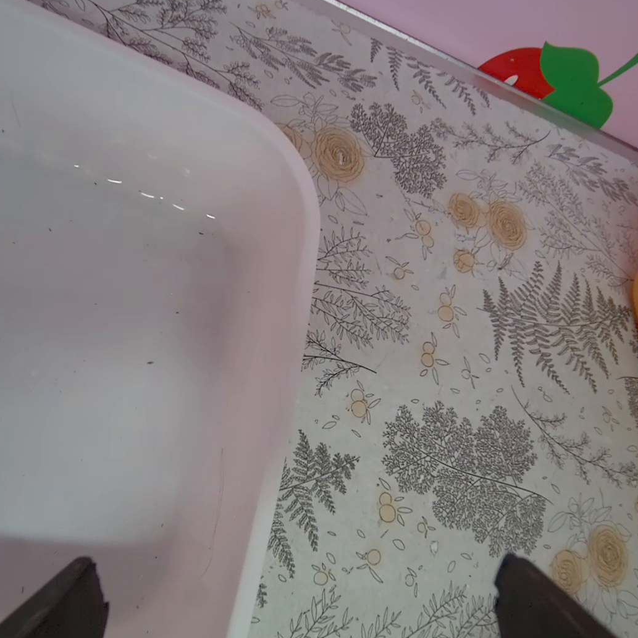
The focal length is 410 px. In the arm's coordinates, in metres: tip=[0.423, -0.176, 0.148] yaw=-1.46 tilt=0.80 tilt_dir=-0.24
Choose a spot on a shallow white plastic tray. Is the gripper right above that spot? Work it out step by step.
Shallow white plastic tray: at (21, 226)
Spot straight below the gripper: (222, 508)
Error right in the picture ≈ -0.108 m
Error up in the picture ≈ 0.131 m
Picture right, in the arm's axes = (cos(yaw), sin(yaw)) = (cos(-1.46), sin(-1.46)) = (0.111, -0.994)
Picture up, in the arm's axes = (-sin(yaw), cos(yaw)) = (0.994, 0.111)
Move = error right * picture right + error up * picture up = -0.108 * (0.111, -0.994) + 0.131 * (0.994, 0.111) = (0.118, 0.122) m
New position = tip + move = (0.423, -0.176) + (0.118, 0.122) = (0.541, -0.054) m
Distance to move = sqrt(0.118^2 + 0.122^2) = 0.170 m
Lined up (within 0.02 m)? 0.170 >= 0.02, so no
